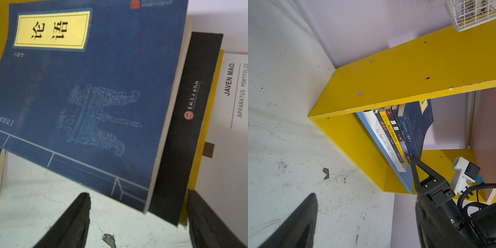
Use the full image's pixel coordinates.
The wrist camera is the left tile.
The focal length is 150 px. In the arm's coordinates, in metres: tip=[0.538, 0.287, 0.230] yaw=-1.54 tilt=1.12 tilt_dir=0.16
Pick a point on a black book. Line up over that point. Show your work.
Black book: at (182, 125)
Going straight down, the gripper lands at: (134, 198)
Offset right in the picture ≈ 0.036 m
Offset up in the picture ≈ 0.042 m
Picture right, in the arm's axes = (cos(yaw), sin(yaw)) = (cos(-1.54), sin(-1.54)) = (0.031, -1.000)
Picture up, in the arm's axes = (-sin(yaw), cos(yaw)) = (1.000, 0.031)
Move = offset right × picture right + offset up × picture up = 0.036 × (0.031, -1.000) + 0.042 × (1.000, 0.031) = (0.043, -0.035) m
New position = tip + move = (0.538, 0.287) + (0.043, -0.035) = (0.581, 0.252) m
Distance to move = √(0.043² + (-0.035)²) = 0.055 m
Lined up to begin with (within 0.02 m)? 0.055 ≥ 0.02, so no
